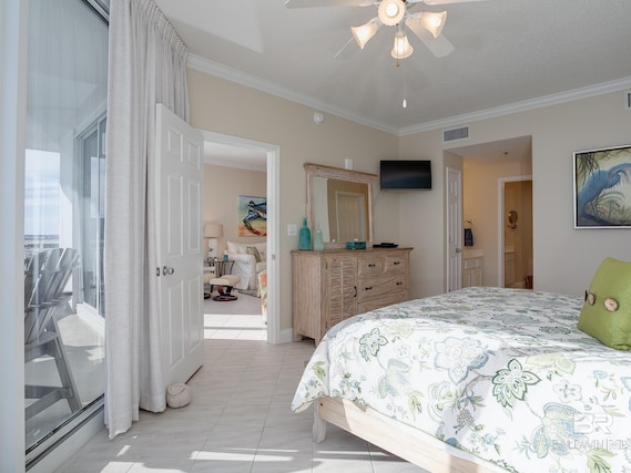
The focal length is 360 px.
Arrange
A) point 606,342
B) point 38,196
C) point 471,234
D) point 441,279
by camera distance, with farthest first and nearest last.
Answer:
point 471,234
point 441,279
point 38,196
point 606,342

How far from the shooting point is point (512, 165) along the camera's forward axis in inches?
243

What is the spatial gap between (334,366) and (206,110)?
253cm

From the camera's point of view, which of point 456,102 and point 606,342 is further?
point 456,102

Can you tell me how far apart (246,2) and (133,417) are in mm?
2730

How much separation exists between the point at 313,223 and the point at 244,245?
3623 mm

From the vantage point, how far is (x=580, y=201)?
154 inches

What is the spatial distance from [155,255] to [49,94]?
1054 millimetres

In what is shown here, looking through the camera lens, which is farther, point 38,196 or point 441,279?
point 441,279

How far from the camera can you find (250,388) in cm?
271

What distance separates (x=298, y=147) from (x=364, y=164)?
1148 millimetres

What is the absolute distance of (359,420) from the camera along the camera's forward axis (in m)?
1.76

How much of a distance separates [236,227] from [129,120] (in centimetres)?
588

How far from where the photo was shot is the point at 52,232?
1.80m

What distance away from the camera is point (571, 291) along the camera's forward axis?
158 inches

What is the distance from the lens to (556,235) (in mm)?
4106

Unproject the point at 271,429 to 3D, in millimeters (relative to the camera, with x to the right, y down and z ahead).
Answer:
(-262, 1134, 2132)

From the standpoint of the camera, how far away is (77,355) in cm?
201

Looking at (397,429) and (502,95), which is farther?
(502,95)

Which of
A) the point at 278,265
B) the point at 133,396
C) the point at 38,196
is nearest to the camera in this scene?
the point at 38,196

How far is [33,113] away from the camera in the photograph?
1.67m

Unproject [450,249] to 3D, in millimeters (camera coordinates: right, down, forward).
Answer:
(1895, 187, 5139)

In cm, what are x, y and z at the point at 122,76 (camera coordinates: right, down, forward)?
(-112, -92, 208)
